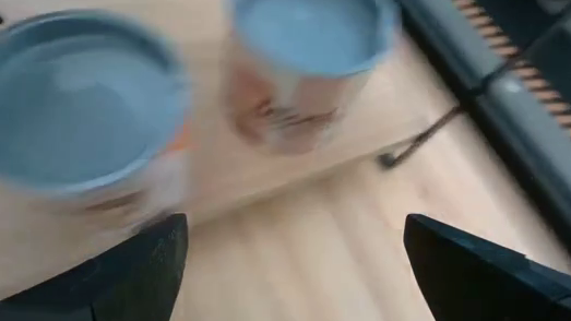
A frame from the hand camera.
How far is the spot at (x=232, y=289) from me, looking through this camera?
7.1 inches

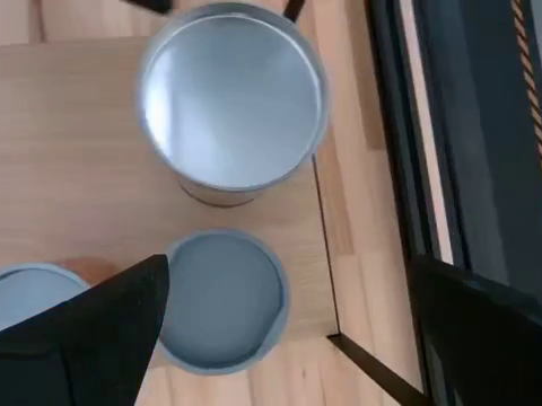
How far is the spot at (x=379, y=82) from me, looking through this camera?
11.5 inches

